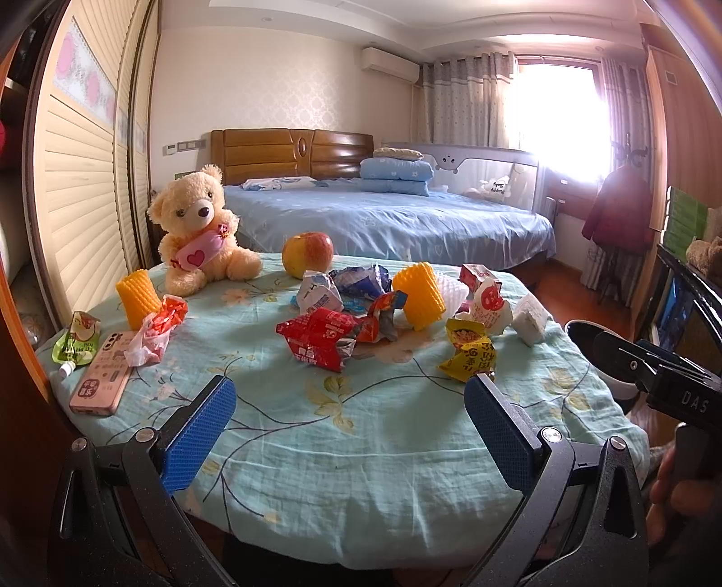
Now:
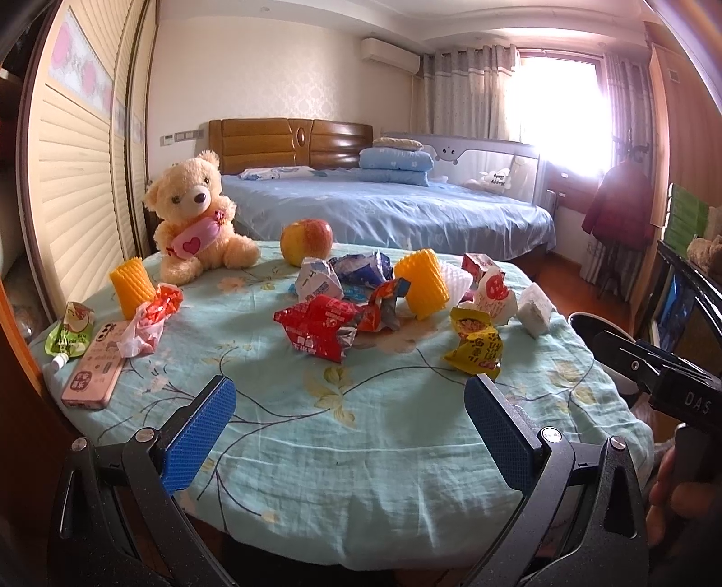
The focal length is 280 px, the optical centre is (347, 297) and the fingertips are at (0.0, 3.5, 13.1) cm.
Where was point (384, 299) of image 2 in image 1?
[382, 310]
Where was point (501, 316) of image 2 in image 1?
[496, 326]
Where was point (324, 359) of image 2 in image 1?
[324, 369]
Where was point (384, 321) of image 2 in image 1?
[382, 332]
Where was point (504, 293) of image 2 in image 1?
[499, 304]
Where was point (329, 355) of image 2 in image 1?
[329, 365]
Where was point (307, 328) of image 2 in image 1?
[308, 339]
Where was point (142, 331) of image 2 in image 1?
[149, 341]
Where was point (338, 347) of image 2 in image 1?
[338, 357]
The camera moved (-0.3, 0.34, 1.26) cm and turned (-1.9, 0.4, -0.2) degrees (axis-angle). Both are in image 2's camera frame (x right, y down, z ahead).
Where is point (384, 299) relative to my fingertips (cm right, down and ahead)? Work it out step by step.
In image 1: (382, 310)
Lens distortion: small
Without the rotation = (382, 310) rotated by (1.9, -0.4, 0.2) degrees = (380, 301)
Shift in x = 380 - 384 = -4 px, too small to triangulate
Depth ≈ 30.9 cm
Right of the camera = (x - centre x) × depth / focal length = (384 - 347) × 30.9 / 280 = 4.1 cm
Down from the camera = (y - centre y) × depth / focal length = (299 - 297) × 30.9 / 280 = 0.2 cm
From the fingertips = (right, down, depth) - fingertips = (4.1, 0.2, 30.9) - (0.0, 3.5, 13.1) = (4.1, -3.3, 17.8) cm
Between the fingers? no
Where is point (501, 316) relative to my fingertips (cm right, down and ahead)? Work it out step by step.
In image 1: (496, 326)
Lens distortion: too large to triangulate
Depth ≈ 30.1 cm
Right of the camera ≈ 18.6 cm
Down from the camera ≈ 2.3 cm
From the fingertips = (right, down, depth) - fingertips = (18.6, 2.3, 30.1) - (0.0, 3.5, 13.1) = (18.6, -1.2, 17.0) cm
Between the fingers? no
